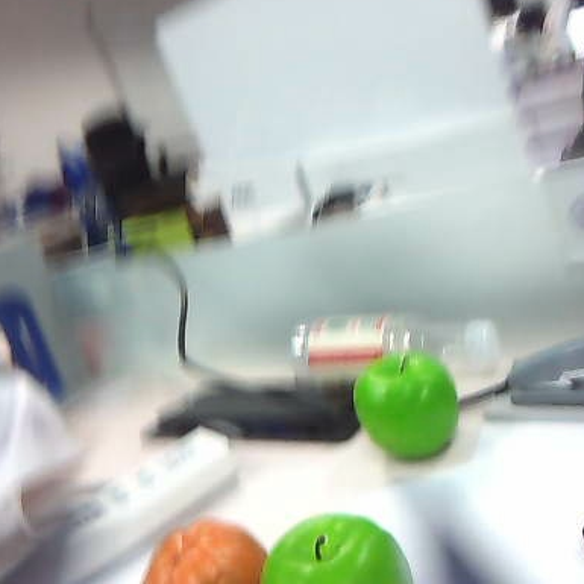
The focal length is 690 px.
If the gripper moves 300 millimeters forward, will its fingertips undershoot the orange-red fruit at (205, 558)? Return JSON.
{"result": false}
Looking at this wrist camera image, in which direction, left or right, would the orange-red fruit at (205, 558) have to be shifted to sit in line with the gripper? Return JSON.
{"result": "right"}
